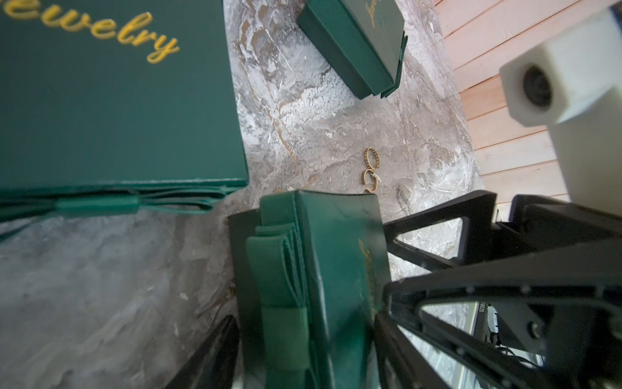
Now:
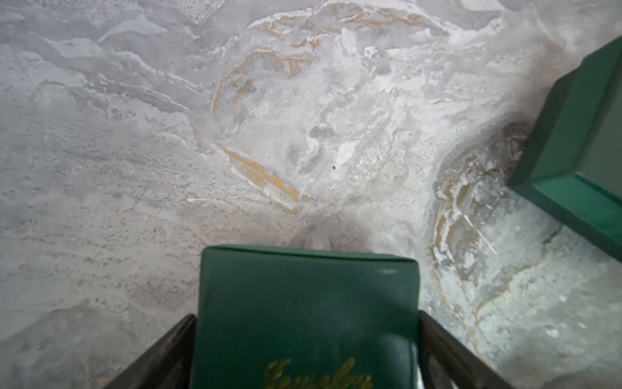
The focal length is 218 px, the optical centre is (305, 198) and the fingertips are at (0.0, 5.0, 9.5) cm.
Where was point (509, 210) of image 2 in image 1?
[298, 42]
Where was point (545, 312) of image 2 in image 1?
[324, 120]
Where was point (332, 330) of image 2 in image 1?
out of view
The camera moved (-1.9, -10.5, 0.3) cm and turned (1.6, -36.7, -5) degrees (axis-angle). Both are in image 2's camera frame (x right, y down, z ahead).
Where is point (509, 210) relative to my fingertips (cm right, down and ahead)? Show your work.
Same point in image 1: (298, 42)
Lens distortion: small
Without the rotation = (298, 42) rotated by (-1.6, 36.7, 5) degrees = (474, 22)
Parallax in y = 22 - 210 = -188 px
Pixels from centre = 22 - 198 = -176 px
Depth = (focal length × move down - pixels from centre × move ahead) / parallax = (218 × (-10.5) - (-176) × 0.3) / (-188) = (-2289 - (-52.8)) / (-188) = -2236.2 / (-188) = 11.9 cm
Right of the camera = (x - centre x) × depth / focal length = (509 - 305) × 11.9 / 218 = 11.1 cm
Down from the camera = (y - centre y) × depth / focal length = (210 - 198) × 11.9 / 218 = 0.7 cm
From the fingertips = (right, down, depth) - fingertips = (11.1, 0.7, 11.9) - (0.0, 5.0, 9.5) = (11.1, -4.3, 2.4) cm
Between the fingers? no
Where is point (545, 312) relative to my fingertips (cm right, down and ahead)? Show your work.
Same point in image 1: (324, 120)
Lens distortion: small
Without the rotation = (324, 120) rotated by (-1.6, 36.7, 5) degrees = (508, 112)
Parallax in y = 112 - 312 = -200 px
Pixels from centre = 112 - 198 = -86 px
Depth = (focal length × move down - pixels from centre × move ahead) / parallax = (218 × (-10.5) - (-86) × 0.3) / (-200) = (-2289 - (-25.8)) / (-200) = -2263.2 / (-200) = 11.3 cm
Right of the camera ≈ 12.5 cm
Down from the camera ≈ 5.5 cm
From the fingertips = (right, down, depth) - fingertips = (12.5, 5.5, 11.3) - (0.0, 5.0, 9.5) = (12.5, 0.5, 1.8) cm
Between the fingers? no
